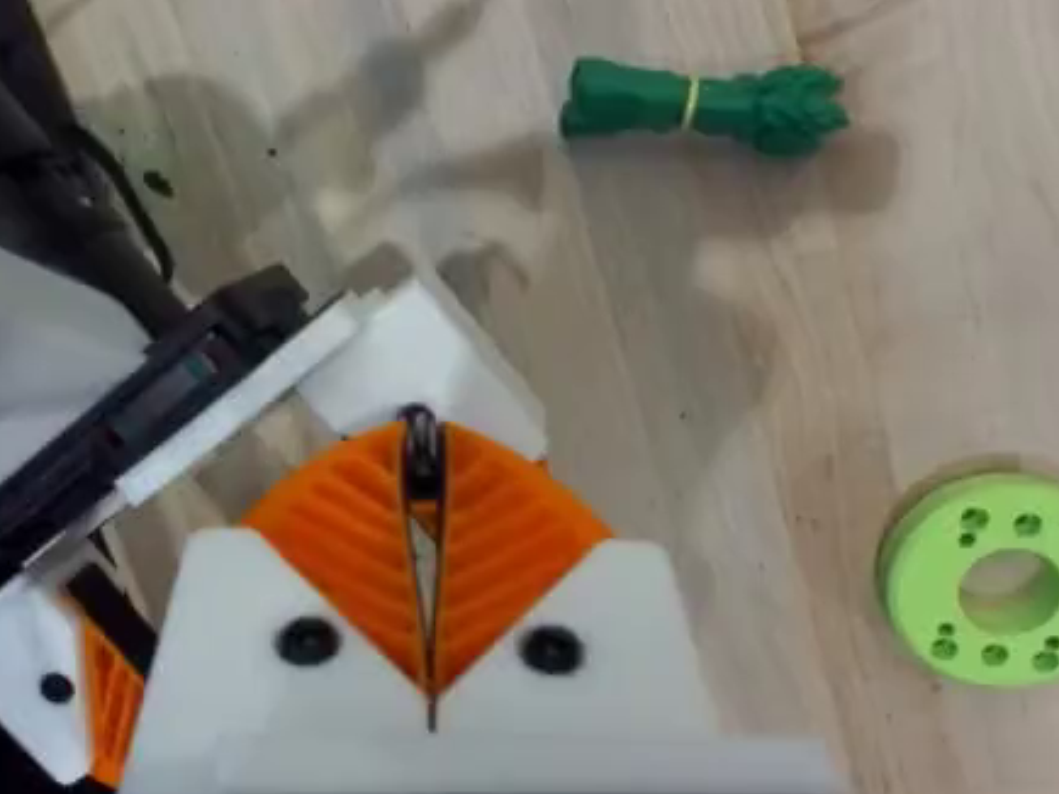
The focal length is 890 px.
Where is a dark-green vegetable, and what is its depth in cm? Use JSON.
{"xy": [702, 103], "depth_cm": 32.9}
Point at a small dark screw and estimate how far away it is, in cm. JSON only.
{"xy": [419, 451], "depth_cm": 19.7}
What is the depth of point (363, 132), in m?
0.372
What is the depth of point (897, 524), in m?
0.372
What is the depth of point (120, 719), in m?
0.254
